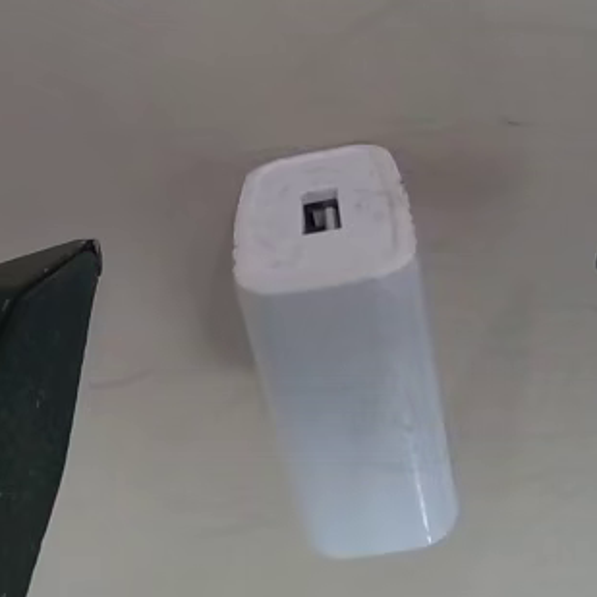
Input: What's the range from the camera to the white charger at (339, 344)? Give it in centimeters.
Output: It's 9.5 centimeters away.
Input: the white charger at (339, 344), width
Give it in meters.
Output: Somewhere near 0.022 meters.
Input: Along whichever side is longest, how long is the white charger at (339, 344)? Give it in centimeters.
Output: 5.9 centimeters.
